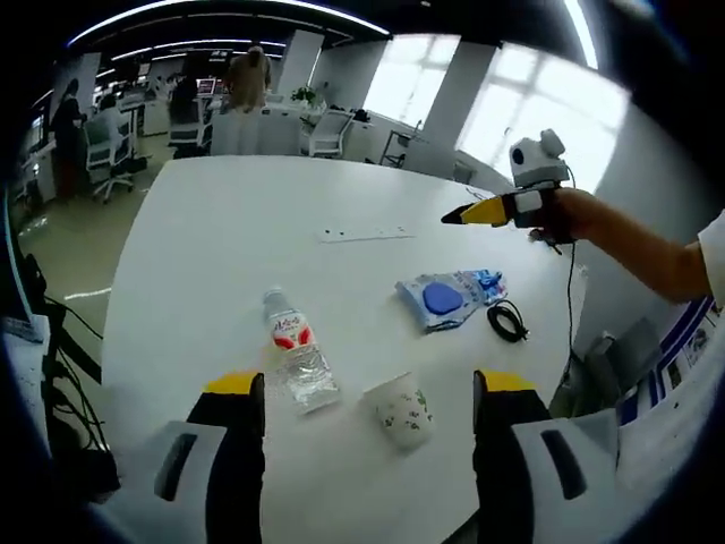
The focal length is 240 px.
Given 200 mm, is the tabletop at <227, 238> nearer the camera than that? no
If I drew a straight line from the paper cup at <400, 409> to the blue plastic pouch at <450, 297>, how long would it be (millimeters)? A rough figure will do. approx 311 mm
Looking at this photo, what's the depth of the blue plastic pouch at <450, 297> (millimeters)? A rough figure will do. It's about 491 mm away.
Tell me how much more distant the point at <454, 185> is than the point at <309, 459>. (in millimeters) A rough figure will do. Roughly 1287 mm farther from the camera.
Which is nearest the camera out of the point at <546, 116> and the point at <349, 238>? The point at <349, 238> is closer.
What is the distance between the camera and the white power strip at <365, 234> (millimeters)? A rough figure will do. Estimated at 595 mm.
